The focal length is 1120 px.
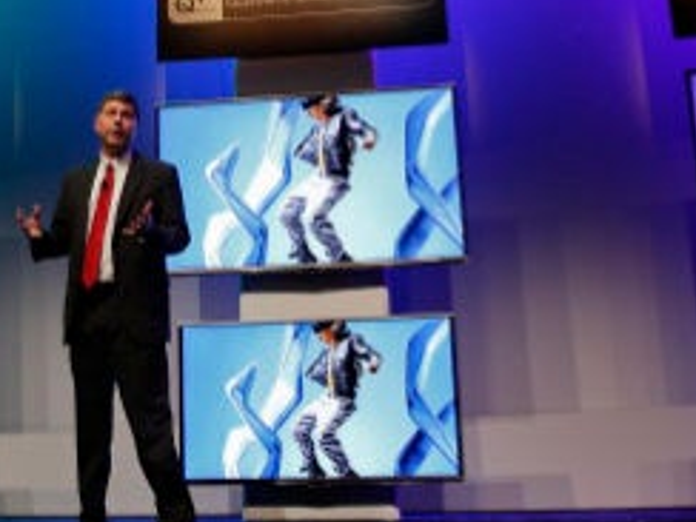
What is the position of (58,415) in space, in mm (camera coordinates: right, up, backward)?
(-1326, -711, -5074)

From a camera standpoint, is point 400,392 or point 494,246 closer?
point 400,392

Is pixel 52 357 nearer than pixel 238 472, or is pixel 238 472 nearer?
pixel 238 472

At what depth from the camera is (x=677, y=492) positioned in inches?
197

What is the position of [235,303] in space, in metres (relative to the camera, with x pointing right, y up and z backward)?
(-0.52, -0.20, -5.14)

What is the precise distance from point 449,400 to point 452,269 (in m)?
0.92

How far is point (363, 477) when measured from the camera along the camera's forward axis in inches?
171

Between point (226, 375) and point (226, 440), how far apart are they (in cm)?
25

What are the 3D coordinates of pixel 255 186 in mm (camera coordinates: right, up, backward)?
(-376, 299, -4532)

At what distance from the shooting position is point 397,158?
4.53 meters

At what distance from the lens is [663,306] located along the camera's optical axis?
5143mm

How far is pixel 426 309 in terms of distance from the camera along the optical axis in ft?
16.7

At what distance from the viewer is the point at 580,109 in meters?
5.27

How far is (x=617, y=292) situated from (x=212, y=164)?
1.89 m

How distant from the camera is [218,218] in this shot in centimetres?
450

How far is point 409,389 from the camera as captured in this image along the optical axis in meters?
4.40

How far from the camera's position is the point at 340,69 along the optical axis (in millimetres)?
4878

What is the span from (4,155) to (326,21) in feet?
5.74

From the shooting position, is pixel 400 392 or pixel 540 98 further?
pixel 540 98

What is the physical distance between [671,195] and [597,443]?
1.14 meters

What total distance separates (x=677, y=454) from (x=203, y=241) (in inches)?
86.1
